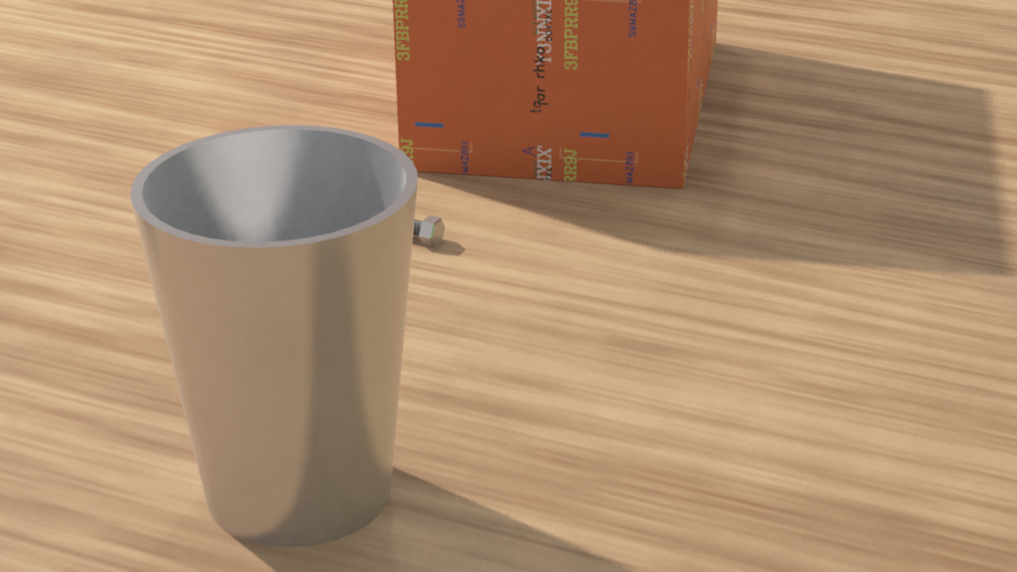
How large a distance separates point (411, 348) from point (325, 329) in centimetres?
13.4

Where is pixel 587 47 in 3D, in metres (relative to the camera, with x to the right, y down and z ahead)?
(0.029, -0.088, 0.693)

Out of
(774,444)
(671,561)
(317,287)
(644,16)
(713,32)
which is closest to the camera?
(317,287)

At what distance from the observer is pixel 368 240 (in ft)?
1.551

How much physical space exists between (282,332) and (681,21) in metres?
0.261

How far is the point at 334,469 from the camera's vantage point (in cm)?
50.6

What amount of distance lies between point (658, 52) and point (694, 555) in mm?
237

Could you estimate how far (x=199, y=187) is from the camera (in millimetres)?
519

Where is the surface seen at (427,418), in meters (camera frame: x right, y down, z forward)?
(-0.025, 0.040, 0.575)

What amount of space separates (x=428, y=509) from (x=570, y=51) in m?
0.225

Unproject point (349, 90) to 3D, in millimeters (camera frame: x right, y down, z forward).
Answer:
(-67, -83, 804)

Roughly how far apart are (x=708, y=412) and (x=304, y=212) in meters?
0.139

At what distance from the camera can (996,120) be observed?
76.8 cm

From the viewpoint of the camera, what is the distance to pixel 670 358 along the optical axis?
1.982ft

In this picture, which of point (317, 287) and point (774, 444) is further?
point (774, 444)

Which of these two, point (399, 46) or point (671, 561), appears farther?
point (399, 46)

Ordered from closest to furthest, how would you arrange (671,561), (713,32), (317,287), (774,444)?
1. (317,287)
2. (671,561)
3. (774,444)
4. (713,32)

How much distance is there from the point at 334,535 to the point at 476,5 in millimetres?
247

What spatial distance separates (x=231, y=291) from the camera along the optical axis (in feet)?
1.541

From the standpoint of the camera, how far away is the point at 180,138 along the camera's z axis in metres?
0.761

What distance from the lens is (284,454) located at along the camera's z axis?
49.9 cm

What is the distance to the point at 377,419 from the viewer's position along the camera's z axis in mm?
509
